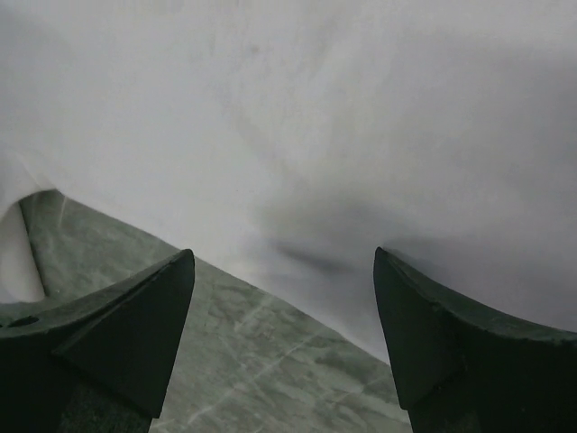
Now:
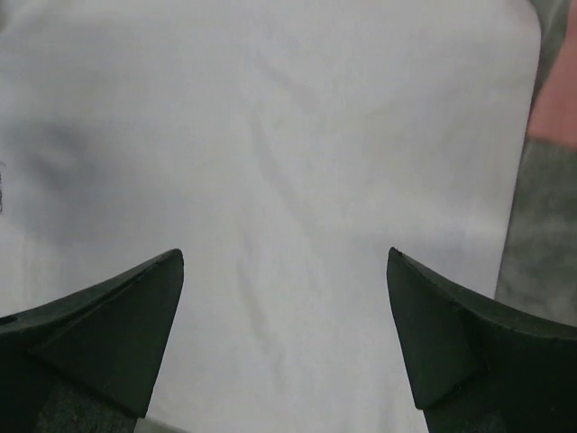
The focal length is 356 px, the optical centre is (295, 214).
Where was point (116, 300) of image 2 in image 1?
on the gripper
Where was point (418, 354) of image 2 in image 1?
on the gripper
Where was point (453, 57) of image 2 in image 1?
out of view
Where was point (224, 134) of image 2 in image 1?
out of view
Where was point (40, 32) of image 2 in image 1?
out of view
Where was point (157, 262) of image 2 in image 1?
on the gripper
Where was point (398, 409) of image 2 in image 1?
out of view
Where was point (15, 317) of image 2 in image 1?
on the gripper
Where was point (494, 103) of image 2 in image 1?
out of view
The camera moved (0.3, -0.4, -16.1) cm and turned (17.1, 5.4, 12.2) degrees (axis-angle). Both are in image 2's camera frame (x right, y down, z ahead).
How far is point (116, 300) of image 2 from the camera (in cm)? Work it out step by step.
In image 1: it moves with the camera, so can't triangulate
Estimated depth ≈ 9.5 cm
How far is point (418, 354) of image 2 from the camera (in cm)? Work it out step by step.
In image 1: it moves with the camera, so can't triangulate
Estimated depth ≈ 10.8 cm
